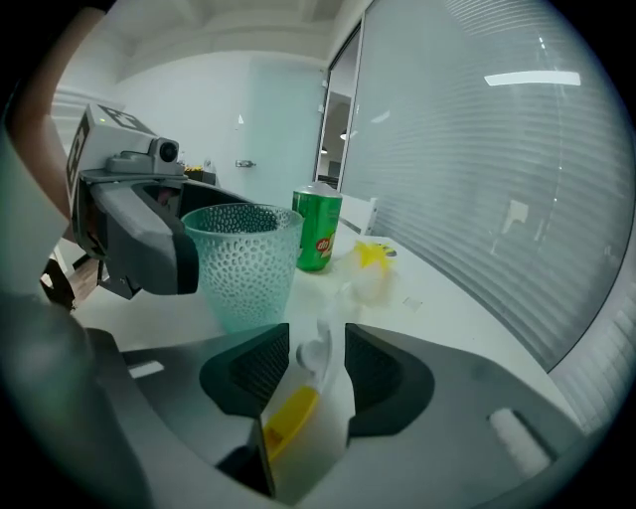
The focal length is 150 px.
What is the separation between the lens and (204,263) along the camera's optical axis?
0.066 meters

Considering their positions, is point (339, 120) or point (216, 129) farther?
point (339, 120)

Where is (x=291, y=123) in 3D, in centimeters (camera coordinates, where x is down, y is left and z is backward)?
(-145.9, 27.7, -142.2)

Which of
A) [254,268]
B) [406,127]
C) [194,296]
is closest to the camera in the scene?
[254,268]

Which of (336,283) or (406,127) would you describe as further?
(406,127)

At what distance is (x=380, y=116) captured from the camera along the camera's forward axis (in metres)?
0.512

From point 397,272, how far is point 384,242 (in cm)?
16.3

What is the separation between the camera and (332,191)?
0.186 m

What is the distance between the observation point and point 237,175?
1.538 metres

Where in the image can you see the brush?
(295,417)

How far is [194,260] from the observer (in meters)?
0.042

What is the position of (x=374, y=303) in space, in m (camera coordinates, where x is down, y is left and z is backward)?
(0.068, -0.073, -0.175)

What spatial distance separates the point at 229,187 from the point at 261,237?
6.411ft

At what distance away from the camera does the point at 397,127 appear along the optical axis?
0.436 m

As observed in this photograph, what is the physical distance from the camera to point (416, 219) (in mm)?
408

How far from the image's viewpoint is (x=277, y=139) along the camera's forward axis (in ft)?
4.834

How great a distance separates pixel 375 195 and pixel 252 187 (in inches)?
60.68

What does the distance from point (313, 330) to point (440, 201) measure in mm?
443
